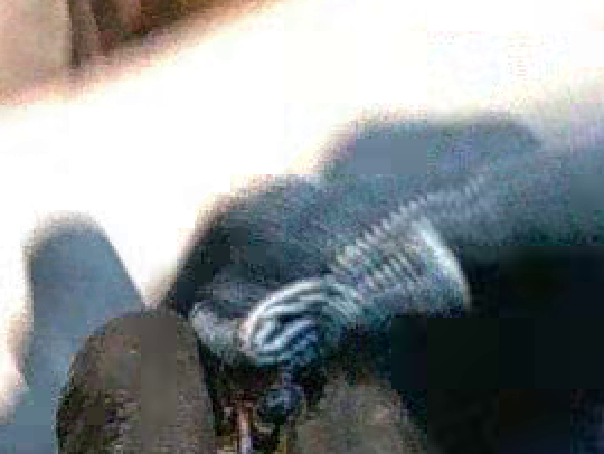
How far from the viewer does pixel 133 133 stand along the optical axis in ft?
1.675

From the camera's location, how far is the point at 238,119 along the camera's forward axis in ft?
1.650

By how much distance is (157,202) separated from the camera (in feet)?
1.473

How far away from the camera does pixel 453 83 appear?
0.497 metres

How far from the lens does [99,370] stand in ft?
0.253

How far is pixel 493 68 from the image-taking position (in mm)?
504

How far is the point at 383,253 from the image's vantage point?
0.282ft

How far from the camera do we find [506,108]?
0.470 meters

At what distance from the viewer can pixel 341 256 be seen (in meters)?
0.086
